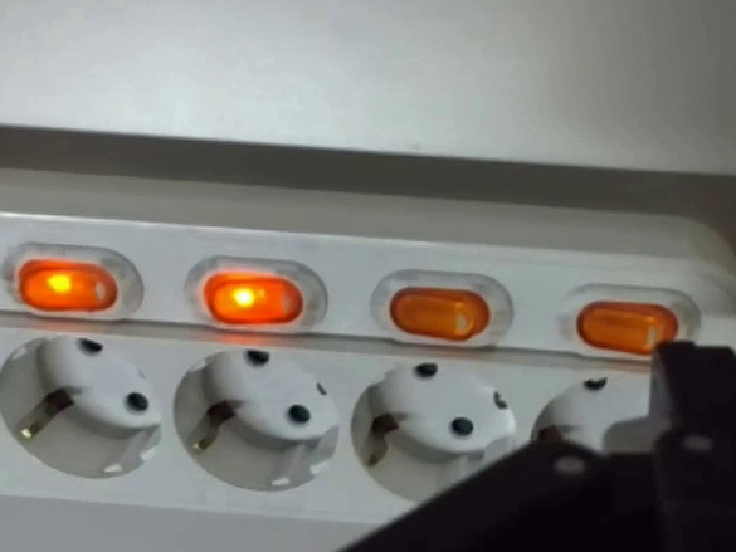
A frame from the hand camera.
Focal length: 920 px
* **range to point (511, 120) (cm):** 22
* **point (334, 34) depth from viewpoint (cm):** 22
* **depth at point (230, 384) (cm):** 24
